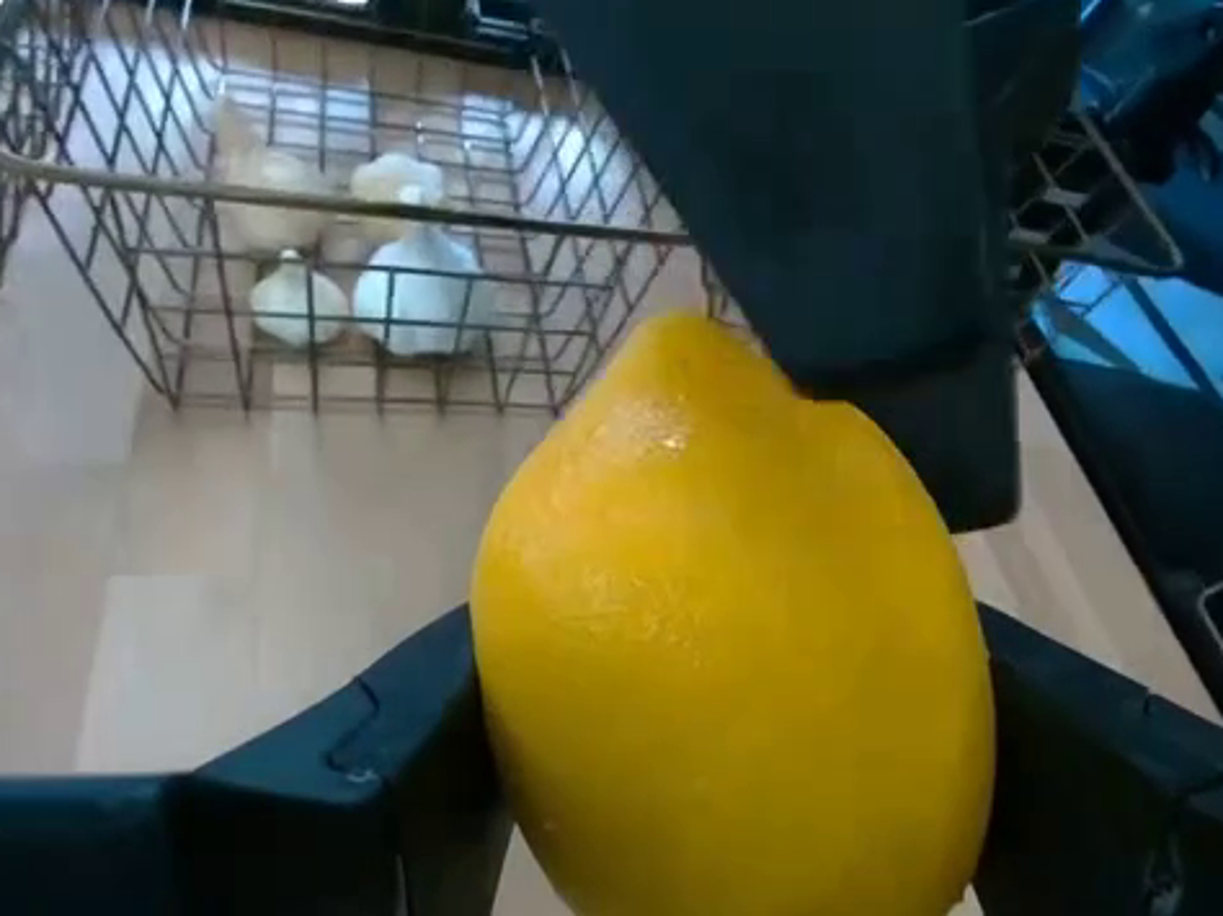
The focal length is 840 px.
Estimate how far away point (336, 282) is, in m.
0.365
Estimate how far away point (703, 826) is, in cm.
6.4
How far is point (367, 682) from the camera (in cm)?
7.3
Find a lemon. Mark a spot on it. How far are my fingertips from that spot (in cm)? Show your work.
Where the fingertips would meet: pixel (732, 605), depth: about 11.0 cm
Lemon: pixel (736, 682), depth: about 6.4 cm
Ahead = object depth - fingertip depth = 6.4 - 11.0 = -4.6 cm
Right of the fingertips: about -0.4 cm
Down from the fingertips: about -0.2 cm
Straight-line distance = sqrt(ahead^2 + right^2 + down^2) = sqrt((-4.6)^2 + (-0.4)^2 + (-0.2)^2) = 4.6 cm
